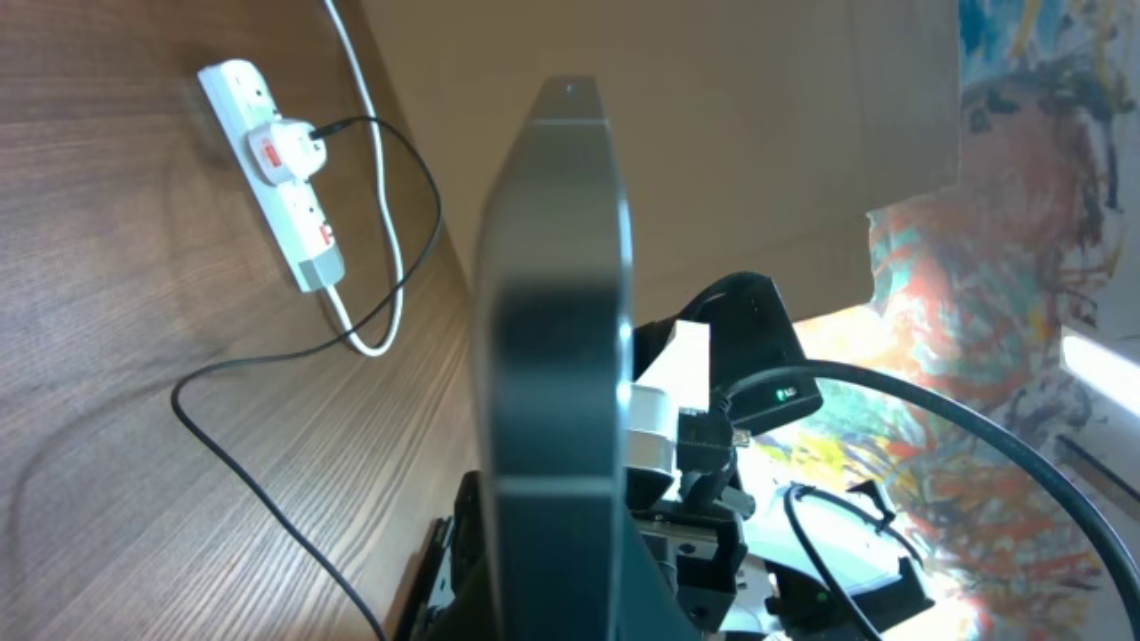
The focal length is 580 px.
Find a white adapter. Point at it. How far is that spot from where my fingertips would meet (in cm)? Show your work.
Where the fingertips would meet: at (565, 526), depth ≈ 9.5 cm
White adapter: at (278, 170), depth ≈ 47.7 cm
Forward = object depth − fingertip depth = 47.7 − 9.5 = 38.2 cm
Right of the fingertips ≈ -24.2 cm
Down from the fingertips ≈ -16.0 cm
Distance = √(forward² + right² + down²) = √(38.2² + (-24.2)² + (-16.0)²) = 48.0 cm
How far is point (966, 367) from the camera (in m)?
2.819
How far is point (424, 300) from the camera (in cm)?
80.1
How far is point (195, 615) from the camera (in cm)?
35.8
